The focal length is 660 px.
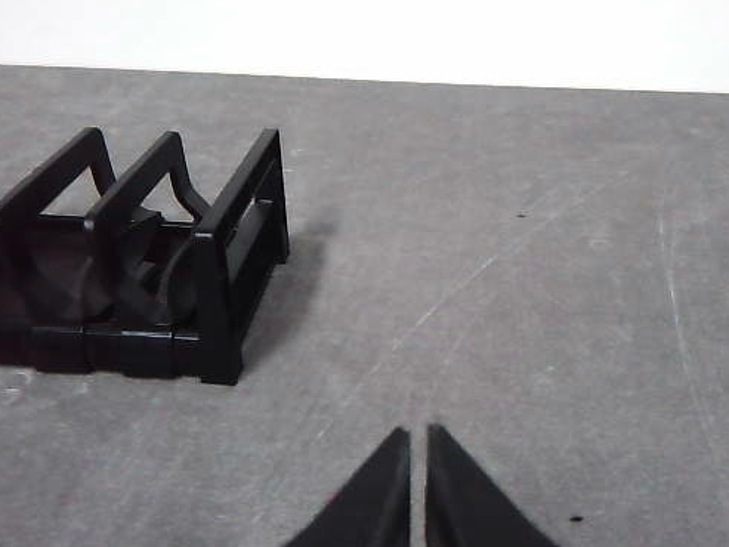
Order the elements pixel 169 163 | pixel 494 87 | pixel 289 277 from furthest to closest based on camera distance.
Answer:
pixel 494 87
pixel 289 277
pixel 169 163

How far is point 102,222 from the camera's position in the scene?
0.289 metres

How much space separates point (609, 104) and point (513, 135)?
14.4cm

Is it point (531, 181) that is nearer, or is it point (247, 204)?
point (247, 204)

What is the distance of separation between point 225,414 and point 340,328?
0.251ft

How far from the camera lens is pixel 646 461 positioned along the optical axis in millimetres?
266

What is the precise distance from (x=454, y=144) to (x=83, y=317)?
34.2cm

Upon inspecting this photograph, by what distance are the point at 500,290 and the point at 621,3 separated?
42.0 centimetres

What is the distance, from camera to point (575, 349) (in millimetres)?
327

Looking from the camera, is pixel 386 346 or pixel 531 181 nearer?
pixel 386 346

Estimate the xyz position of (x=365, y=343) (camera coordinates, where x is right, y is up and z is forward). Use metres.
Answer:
(0.001, -0.035, 0.334)

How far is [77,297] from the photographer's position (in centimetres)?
32.2

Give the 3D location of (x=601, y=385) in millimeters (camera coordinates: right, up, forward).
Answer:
(111, -53, 305)

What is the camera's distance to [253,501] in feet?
0.833

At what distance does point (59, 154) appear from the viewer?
1.111 feet

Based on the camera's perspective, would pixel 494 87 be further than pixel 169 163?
Yes

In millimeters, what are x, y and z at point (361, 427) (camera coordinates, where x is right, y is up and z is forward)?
(-1, -66, 285)

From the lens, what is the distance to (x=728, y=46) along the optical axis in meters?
0.651

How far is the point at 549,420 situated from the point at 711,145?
0.388 m

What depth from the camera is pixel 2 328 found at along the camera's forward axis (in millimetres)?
314

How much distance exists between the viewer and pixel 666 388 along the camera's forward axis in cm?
30.2

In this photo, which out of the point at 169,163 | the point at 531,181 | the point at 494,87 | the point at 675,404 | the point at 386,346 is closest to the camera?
the point at 675,404

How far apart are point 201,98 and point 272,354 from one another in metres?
0.391
